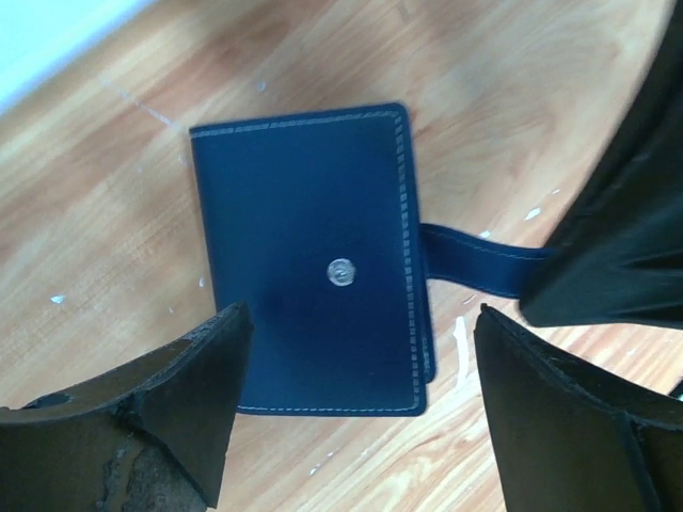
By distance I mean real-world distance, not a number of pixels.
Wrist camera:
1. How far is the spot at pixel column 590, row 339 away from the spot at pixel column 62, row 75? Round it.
25 cm.
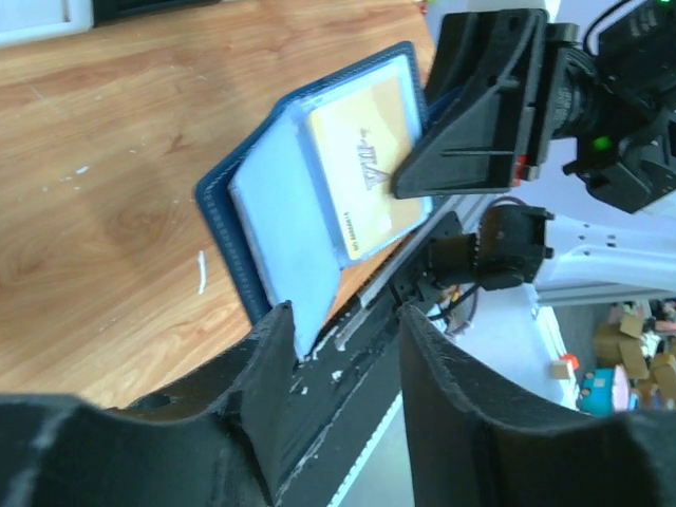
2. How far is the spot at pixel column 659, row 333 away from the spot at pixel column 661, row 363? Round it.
68 cm.
